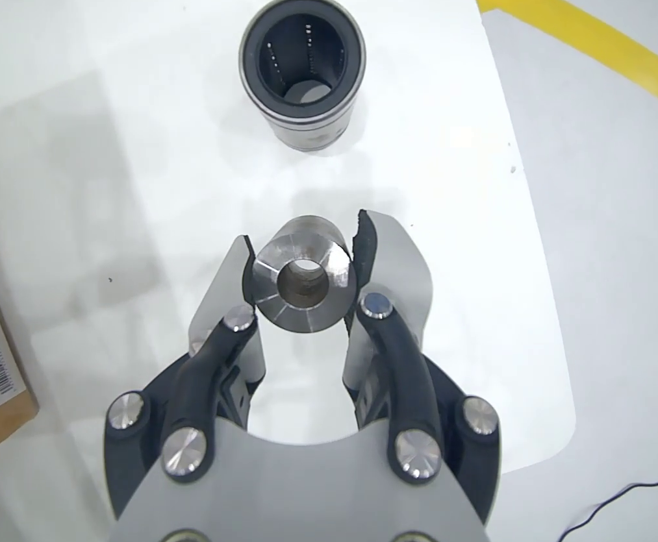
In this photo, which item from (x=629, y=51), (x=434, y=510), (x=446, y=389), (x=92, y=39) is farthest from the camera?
(x=629, y=51)

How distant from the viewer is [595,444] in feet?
2.83

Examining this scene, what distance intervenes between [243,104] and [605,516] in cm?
140.2

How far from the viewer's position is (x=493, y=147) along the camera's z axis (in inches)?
7.17

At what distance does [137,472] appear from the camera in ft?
0.21

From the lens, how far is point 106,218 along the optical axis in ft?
0.64

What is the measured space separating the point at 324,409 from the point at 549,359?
15.7 cm

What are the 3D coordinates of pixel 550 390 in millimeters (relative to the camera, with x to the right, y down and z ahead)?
(153, 83, 219)

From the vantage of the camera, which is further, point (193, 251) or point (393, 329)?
point (193, 251)

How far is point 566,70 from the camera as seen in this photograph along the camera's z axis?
67.7 centimetres

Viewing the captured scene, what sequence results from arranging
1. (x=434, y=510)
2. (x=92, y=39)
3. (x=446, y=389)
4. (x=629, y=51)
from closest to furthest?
(x=434, y=510), (x=446, y=389), (x=92, y=39), (x=629, y=51)

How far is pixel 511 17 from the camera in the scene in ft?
2.15

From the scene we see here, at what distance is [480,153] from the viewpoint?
0.18 metres

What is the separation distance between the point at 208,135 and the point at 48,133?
11.3 centimetres

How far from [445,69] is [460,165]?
58 millimetres

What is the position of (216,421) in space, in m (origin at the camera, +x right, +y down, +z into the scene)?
(-0.025, 0.033, 0.068)

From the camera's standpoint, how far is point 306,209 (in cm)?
19.2

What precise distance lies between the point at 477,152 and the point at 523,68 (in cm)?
74.5

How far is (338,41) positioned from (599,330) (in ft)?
3.31

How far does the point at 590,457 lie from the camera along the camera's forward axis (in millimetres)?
869

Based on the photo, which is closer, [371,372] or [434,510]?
[434,510]

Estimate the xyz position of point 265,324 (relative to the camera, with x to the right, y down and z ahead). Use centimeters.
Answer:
(-4.4, 3.5, 20.9)

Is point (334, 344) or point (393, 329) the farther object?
point (334, 344)
